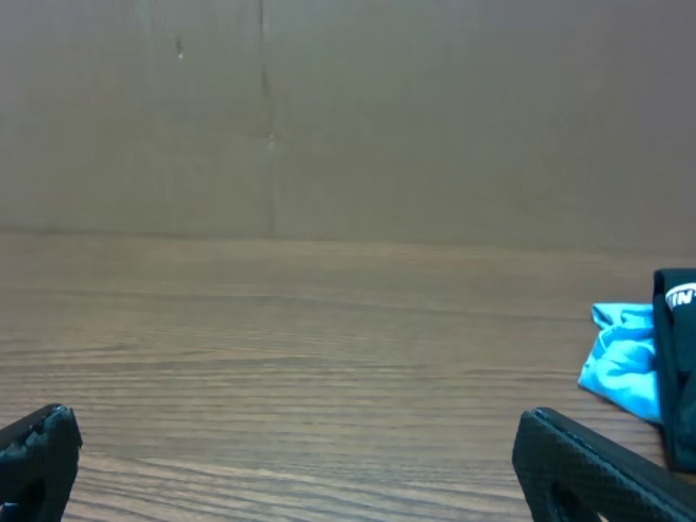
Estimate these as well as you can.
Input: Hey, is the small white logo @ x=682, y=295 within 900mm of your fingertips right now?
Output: yes
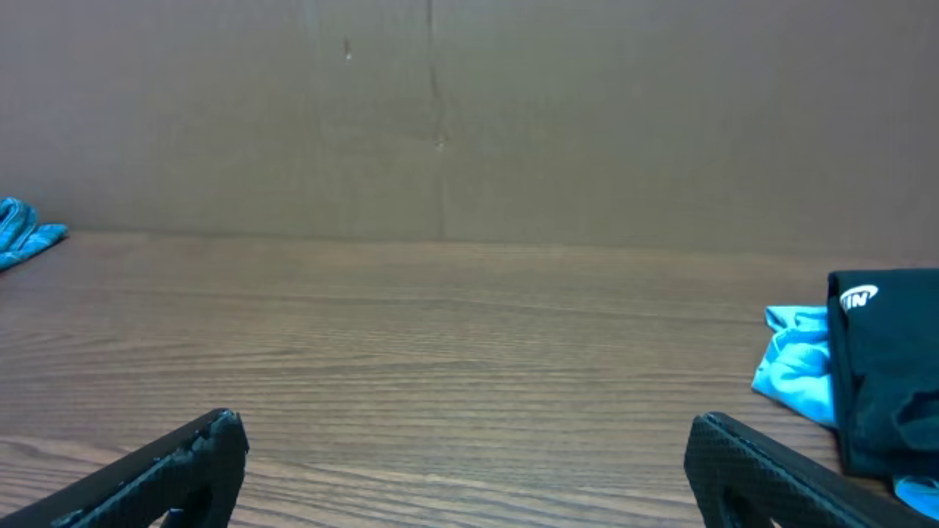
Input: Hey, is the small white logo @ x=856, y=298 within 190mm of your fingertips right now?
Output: no
